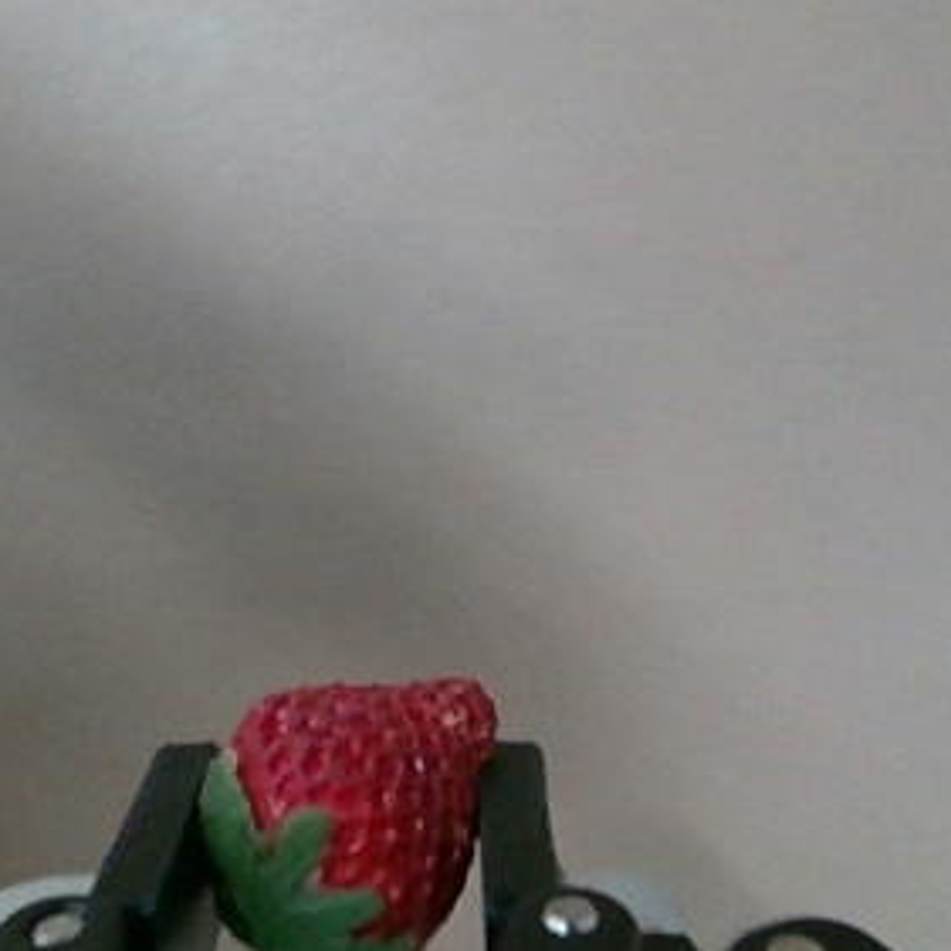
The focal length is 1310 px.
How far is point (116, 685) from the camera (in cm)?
24.8
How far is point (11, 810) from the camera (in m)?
0.249
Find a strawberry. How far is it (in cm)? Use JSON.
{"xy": [340, 800], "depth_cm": 13.5}
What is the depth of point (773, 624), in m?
0.225
